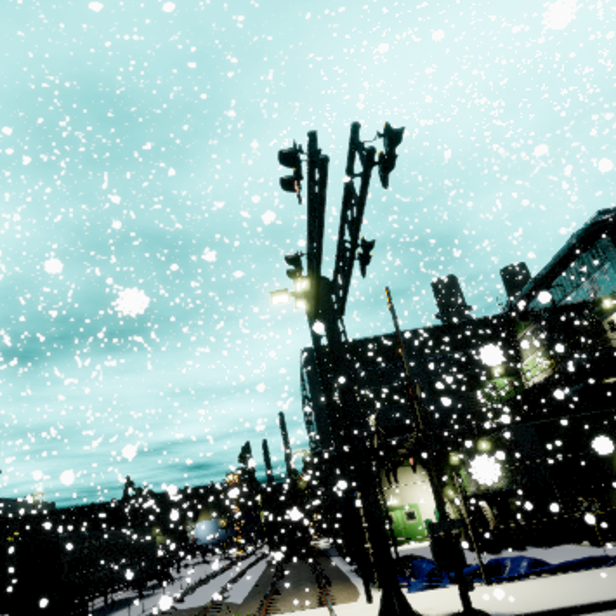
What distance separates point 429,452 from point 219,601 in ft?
44.0

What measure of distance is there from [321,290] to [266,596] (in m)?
11.5

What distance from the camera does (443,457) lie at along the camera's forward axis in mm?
13244

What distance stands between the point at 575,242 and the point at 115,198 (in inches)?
1137

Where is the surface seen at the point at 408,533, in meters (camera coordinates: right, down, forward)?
(6.68, 15.65, 40.58)

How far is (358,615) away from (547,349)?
29.7m

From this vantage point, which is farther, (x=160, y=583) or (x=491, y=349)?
(x=160, y=583)

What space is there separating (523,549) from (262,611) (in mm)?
12854

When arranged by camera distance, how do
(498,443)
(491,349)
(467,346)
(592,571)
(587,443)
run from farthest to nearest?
(467,346) → (498,443) → (587,443) → (592,571) → (491,349)

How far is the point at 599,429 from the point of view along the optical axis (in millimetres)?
27462

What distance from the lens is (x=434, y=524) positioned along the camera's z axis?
518 inches

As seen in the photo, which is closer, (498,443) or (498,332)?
(498,443)

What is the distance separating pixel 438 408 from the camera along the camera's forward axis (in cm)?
4370

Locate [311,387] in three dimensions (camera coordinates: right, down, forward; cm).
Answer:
(-3, 613, 4383)

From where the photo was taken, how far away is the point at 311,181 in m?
11.2

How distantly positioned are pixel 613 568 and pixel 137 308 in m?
18.8

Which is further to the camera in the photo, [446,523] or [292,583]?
[292,583]

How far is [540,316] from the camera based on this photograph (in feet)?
132

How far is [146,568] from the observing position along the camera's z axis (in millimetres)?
34960

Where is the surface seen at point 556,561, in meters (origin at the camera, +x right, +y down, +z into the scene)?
(8.41, 8.74, 20.86)

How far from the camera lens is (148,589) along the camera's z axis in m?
41.1

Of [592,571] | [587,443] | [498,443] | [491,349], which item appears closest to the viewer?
[491,349]

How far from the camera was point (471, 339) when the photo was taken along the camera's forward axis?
4566cm
